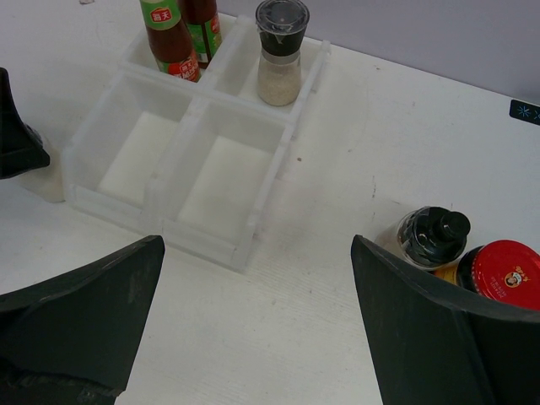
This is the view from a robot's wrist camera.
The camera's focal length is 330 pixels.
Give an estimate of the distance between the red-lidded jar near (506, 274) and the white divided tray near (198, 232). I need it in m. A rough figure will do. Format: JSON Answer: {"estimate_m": 0.31}
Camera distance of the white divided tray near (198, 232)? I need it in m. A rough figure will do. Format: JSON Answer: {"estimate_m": 0.39}
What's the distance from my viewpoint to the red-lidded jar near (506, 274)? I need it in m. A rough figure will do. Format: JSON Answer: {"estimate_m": 0.28}
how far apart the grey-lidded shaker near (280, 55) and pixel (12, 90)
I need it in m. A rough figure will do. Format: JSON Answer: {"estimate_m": 0.42}
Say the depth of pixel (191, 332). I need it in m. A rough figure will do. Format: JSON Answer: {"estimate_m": 0.39}
